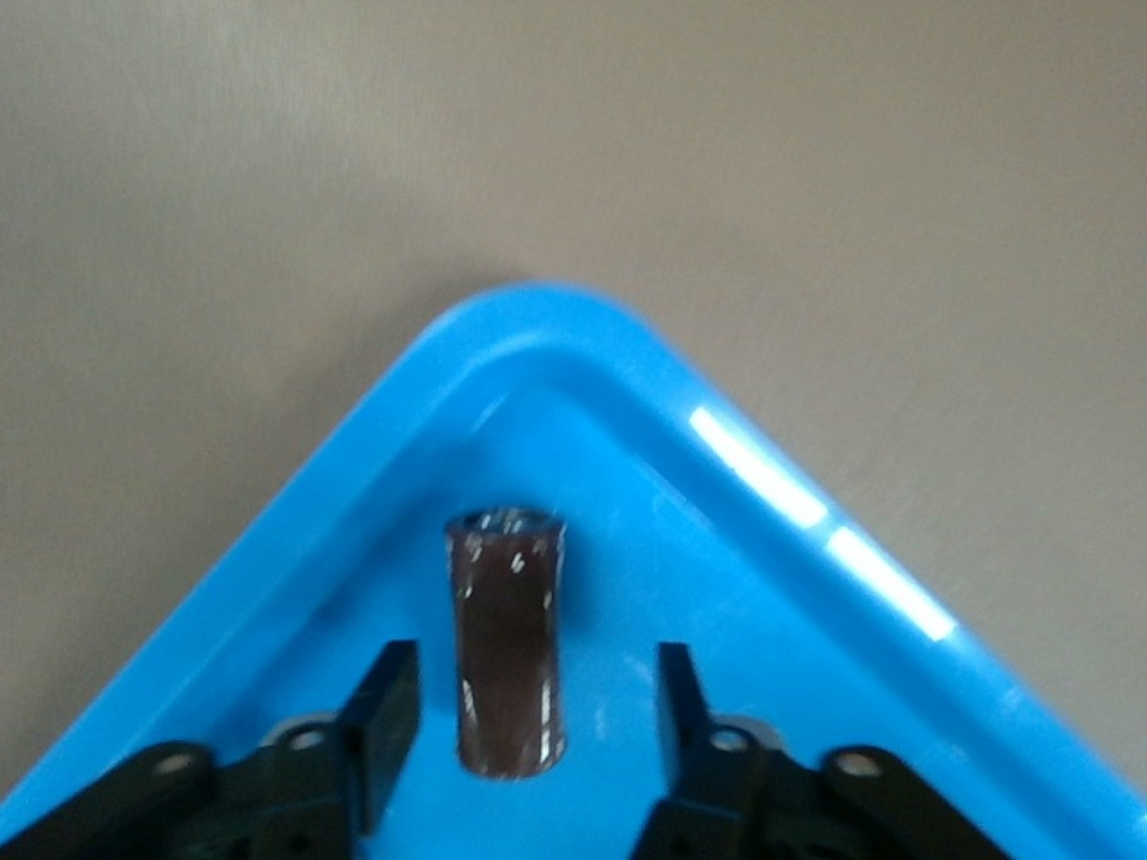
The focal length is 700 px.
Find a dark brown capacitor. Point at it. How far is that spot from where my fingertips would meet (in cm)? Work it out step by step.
Where the fingertips would meet: pixel (535, 700), depth ≈ 16.4 cm
Dark brown capacitor: pixel (506, 642), depth ≈ 15.0 cm
Forward = object depth - fingertip depth = 15.0 - 16.4 = -1.4 cm
Right of the fingertips ≈ -0.5 cm
Down from the fingertips ≈ -1.8 cm
Distance = √(forward² + right² + down²) = √((-1.4)² + (-0.5)² + (-1.8)²) = 2.3 cm
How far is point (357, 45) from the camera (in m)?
0.170
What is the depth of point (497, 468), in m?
0.179
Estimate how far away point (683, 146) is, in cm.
17.9
